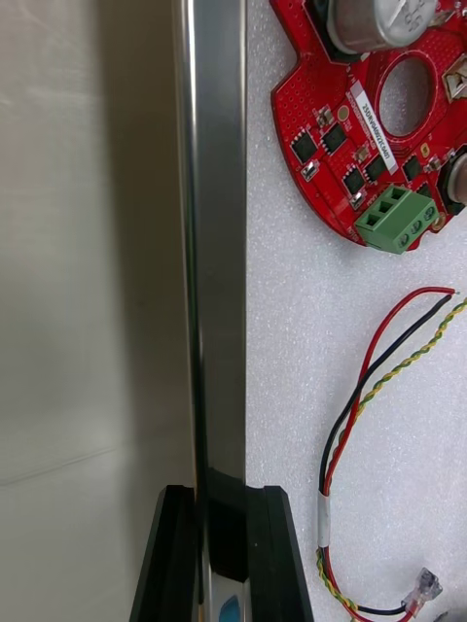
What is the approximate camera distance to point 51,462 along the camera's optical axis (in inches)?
5.22

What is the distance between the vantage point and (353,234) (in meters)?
0.158

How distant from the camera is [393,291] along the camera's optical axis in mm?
182

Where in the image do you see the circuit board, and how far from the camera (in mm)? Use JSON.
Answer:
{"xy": [370, 126], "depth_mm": 144}

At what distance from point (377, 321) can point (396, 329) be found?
0.015 metres

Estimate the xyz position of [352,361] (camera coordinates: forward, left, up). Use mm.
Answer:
(183, -61, -24)

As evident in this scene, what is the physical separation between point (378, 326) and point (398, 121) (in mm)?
89

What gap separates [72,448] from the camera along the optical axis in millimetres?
135

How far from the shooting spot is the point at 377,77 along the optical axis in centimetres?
14.0

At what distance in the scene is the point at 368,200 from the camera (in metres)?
0.153

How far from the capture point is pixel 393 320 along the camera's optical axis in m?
0.188

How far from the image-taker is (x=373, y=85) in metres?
0.140

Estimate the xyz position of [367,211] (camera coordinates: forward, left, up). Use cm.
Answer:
(15.3, -5.7, 4.0)

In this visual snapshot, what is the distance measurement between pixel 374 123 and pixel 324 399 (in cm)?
12.0
